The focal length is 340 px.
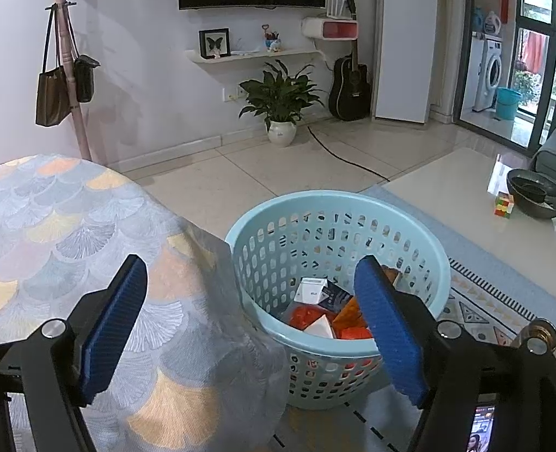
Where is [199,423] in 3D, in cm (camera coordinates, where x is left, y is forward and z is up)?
(4.0, 15.8, -11.0)

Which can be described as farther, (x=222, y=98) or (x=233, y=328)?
(x=222, y=98)

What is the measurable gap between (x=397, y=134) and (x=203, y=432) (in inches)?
101.51

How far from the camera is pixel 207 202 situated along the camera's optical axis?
1.642m

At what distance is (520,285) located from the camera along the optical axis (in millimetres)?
648

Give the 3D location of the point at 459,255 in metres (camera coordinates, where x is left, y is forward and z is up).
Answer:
(-0.452, 0.750, -0.086)

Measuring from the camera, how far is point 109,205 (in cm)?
29.5

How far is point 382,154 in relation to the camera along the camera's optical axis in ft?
6.966

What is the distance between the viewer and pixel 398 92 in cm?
245.7

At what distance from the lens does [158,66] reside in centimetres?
164.4

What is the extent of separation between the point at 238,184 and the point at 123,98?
81.8 centimetres

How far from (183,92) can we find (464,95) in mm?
2553

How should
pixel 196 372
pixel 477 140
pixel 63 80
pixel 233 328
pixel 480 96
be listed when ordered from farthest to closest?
pixel 480 96 > pixel 477 140 > pixel 63 80 > pixel 233 328 > pixel 196 372

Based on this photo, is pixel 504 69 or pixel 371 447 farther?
pixel 504 69

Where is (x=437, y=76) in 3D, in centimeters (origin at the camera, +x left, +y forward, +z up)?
(-140.3, 245.3, 123.0)

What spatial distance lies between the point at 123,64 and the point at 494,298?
1.903 m

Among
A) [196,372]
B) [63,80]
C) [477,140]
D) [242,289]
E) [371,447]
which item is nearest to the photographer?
[196,372]

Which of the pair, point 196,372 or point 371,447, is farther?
point 371,447

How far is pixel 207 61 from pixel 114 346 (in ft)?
6.344

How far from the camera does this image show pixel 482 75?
2.804 metres

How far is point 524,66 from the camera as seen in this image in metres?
2.919

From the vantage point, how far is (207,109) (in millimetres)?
1970

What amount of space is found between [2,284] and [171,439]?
0.192 metres
